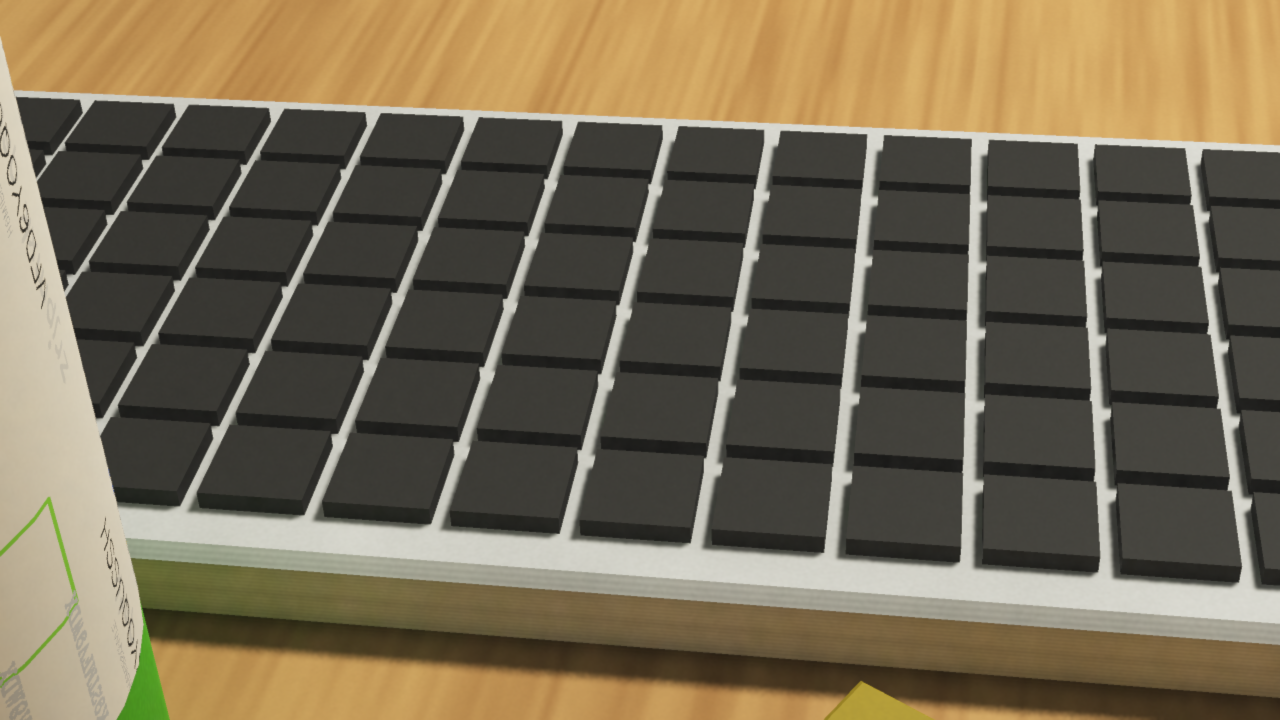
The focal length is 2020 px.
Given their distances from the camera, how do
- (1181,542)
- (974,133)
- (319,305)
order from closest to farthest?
1. (1181,542)
2. (319,305)
3. (974,133)

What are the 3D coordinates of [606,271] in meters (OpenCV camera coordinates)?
(-0.006, -0.015, 0.339)

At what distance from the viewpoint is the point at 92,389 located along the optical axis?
317 millimetres

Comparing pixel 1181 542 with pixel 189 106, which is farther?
pixel 189 106

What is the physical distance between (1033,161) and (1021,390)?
66 millimetres

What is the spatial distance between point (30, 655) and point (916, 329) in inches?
6.29

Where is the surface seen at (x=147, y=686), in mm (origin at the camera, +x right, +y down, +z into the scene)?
(-59, 39, 241)

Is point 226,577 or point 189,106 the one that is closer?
point 226,577

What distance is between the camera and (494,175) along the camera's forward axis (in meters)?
0.364

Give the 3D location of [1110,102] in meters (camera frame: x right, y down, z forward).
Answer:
(0.096, -0.052, 0.411)

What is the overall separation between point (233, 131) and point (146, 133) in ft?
0.054

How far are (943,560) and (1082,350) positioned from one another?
52mm

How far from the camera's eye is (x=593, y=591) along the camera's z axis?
0.931ft

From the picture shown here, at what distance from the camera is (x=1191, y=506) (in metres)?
0.287

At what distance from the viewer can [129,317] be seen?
1.091ft

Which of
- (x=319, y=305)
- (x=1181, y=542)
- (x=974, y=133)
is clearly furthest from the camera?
(x=974, y=133)

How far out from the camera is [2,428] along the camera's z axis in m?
0.197

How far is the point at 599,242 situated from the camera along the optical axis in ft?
1.134

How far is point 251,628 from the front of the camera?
0.298m

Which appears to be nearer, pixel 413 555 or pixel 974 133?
pixel 413 555

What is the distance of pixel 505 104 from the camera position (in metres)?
0.419

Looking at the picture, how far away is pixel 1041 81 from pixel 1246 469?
0.472ft

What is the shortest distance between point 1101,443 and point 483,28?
19.7cm
